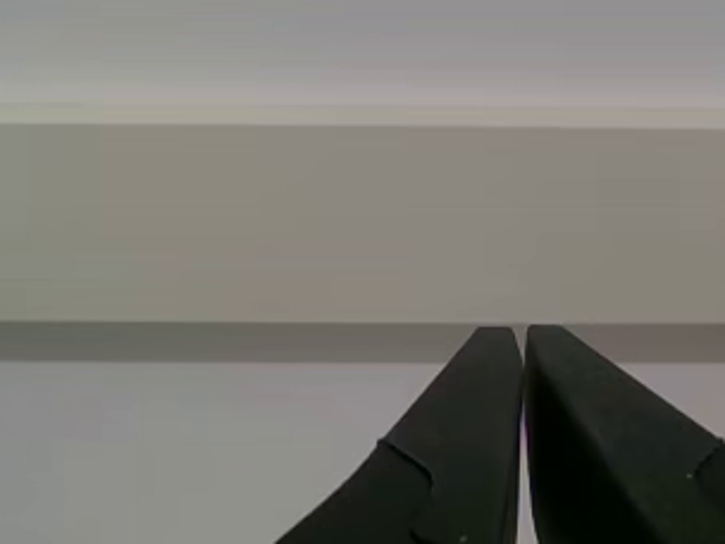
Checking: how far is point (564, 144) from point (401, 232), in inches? The distance of point (564, 144) from point (401, 232) is about 4.2 inches.
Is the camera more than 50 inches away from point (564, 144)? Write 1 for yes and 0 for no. 0
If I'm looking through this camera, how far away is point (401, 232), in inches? The distance between the camera and point (401, 232) comes out to 21.6 inches.
